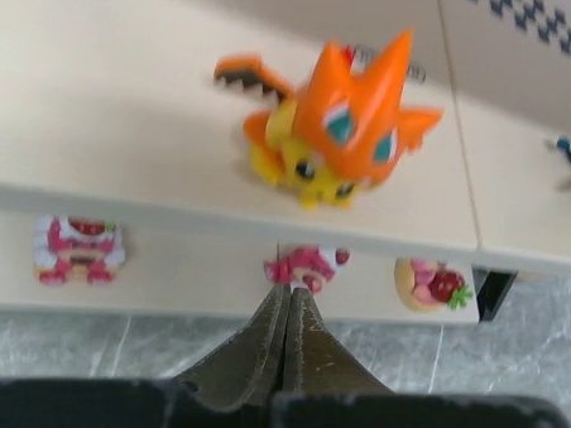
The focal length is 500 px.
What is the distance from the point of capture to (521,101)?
0.283 metres

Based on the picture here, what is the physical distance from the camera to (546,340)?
577mm

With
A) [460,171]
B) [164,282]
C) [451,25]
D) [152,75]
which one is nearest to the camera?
[152,75]

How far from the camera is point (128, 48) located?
0.174 meters

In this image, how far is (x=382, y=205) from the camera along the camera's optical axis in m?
0.205

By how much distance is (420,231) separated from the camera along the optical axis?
210mm

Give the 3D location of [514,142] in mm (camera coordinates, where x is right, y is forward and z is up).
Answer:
(126, 266, 40)

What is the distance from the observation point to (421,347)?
0.484m

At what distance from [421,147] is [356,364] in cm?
16.1

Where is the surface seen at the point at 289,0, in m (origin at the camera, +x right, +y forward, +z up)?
(0.002, 0.220, 0.093)

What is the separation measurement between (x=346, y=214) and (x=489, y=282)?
1.255 feet

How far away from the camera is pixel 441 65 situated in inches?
10.11

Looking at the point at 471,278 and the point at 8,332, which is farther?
the point at 471,278

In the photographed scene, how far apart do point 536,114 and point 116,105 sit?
239 millimetres

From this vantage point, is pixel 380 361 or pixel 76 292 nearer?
pixel 76 292

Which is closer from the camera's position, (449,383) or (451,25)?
(451,25)

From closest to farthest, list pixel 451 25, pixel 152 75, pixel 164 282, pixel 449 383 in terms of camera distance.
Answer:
pixel 152 75
pixel 451 25
pixel 164 282
pixel 449 383

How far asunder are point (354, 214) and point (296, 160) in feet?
0.207

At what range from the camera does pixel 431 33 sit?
10.29 inches

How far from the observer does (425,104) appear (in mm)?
240

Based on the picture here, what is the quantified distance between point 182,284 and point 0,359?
12.4cm

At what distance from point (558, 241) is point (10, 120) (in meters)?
0.254

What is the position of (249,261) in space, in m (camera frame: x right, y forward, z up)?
(-0.028, 0.396, -0.039)
